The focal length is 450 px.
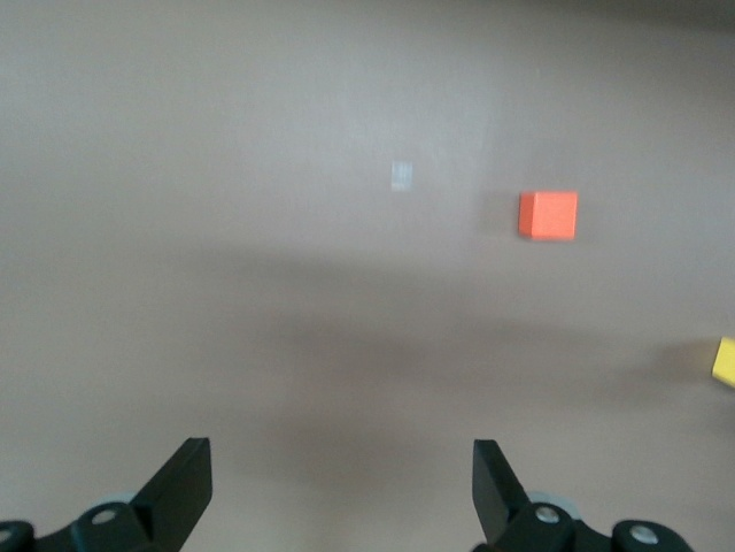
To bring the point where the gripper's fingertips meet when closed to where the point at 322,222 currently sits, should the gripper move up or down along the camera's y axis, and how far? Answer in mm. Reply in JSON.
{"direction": "up", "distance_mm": 134}

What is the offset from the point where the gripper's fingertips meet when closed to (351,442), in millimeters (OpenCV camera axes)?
(-16, 158, 445)

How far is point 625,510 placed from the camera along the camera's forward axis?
63.6 cm

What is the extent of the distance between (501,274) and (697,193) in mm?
258

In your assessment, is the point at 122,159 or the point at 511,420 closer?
the point at 122,159

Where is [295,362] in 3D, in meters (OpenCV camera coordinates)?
(-0.099, 0.107, 0.584)

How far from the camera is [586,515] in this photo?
2.088 feet

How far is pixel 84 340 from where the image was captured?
574 mm

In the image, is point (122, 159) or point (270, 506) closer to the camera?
point (122, 159)

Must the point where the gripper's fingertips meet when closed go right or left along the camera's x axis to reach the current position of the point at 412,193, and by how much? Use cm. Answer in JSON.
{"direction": "right", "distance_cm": 6.1}

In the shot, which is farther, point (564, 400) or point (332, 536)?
point (332, 536)

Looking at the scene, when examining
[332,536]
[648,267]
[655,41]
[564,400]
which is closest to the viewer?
[655,41]

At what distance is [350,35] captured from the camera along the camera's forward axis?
0.500 meters

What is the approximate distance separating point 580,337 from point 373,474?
33.6 cm

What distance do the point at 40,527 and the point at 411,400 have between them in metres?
0.559

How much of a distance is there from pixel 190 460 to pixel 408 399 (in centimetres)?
48.5

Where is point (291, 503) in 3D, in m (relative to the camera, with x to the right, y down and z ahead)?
(-0.114, 0.315, 0.629)

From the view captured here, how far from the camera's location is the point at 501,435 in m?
0.608

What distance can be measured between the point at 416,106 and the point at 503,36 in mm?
124

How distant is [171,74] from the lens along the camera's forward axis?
507 mm

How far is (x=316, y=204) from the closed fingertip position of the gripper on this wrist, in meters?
0.411

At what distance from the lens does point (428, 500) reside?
0.630 meters

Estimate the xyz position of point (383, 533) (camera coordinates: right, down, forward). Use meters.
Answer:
(0.017, 0.365, 0.641)

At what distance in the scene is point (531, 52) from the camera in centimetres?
50.6

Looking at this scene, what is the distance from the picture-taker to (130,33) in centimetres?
49.8

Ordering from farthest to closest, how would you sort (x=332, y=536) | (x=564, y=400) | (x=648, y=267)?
(x=332, y=536), (x=564, y=400), (x=648, y=267)

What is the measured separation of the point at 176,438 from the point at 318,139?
44.1cm
